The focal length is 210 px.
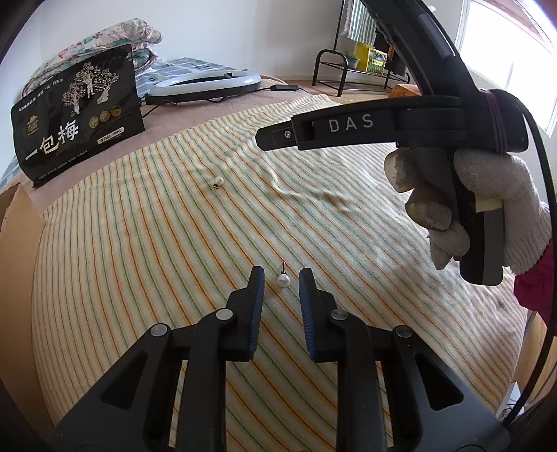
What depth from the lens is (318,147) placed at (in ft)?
0.311

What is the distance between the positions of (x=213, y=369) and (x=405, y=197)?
0.774 ft

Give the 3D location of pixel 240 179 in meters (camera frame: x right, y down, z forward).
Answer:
(-0.036, -0.037, 0.194)

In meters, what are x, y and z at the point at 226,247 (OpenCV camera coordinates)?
(-0.038, 0.019, 0.147)

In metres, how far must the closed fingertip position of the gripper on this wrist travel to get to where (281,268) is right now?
0.012

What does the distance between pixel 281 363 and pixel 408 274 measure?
0.117m

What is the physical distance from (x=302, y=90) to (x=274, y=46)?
1486mm

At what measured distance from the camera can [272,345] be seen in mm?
109

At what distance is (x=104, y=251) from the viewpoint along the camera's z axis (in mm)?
128

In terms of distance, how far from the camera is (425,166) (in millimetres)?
102

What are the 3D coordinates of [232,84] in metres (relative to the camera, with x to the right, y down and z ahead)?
(-0.086, -0.247, 0.331)

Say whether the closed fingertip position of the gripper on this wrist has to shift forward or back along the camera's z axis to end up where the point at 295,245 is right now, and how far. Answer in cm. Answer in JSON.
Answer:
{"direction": "forward", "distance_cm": 2.5}

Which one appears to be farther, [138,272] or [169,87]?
[169,87]

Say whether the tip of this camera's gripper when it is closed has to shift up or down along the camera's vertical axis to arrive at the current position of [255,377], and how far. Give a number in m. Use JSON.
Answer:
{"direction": "down", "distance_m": 0.053}

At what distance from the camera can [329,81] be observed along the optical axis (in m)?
1.809

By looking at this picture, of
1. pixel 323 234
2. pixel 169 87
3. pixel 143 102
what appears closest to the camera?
pixel 323 234

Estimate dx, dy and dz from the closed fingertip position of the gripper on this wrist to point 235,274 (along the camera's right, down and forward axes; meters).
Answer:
(-0.029, 0.001, 0.005)

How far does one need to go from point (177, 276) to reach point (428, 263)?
7.89 inches

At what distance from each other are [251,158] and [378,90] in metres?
2.570

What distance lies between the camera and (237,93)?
0.350 m

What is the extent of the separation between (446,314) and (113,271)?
0.261m

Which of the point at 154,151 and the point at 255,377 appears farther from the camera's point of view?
the point at 154,151

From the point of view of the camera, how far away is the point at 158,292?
118 mm

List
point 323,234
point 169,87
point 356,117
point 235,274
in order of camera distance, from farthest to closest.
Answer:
point 169,87
point 323,234
point 235,274
point 356,117

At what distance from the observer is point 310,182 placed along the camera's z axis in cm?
20.2

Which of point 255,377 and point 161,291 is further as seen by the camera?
point 161,291

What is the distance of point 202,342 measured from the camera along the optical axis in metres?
0.058
